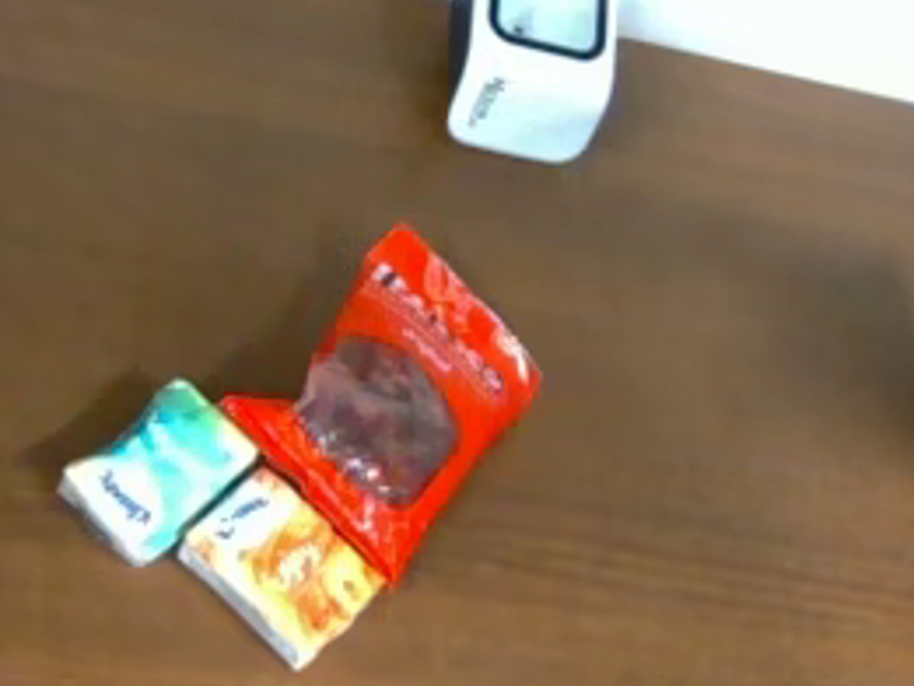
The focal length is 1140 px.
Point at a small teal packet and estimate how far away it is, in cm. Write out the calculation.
Position in the image: (152, 481)
Edge pixels: (98, 527), (215, 411)
Size in pixels = sqrt((215 - 98)^2 + (527 - 411)^2) = 165 px
Actual size: about 7.2 cm
Distance = focal length * actual size / size in pixels = 1140 * 7.2 / 165 = 49.7 cm
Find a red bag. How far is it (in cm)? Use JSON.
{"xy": [425, 376], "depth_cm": 54.5}
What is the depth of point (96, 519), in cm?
48.0
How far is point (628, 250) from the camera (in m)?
0.68
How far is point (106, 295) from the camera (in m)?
0.56
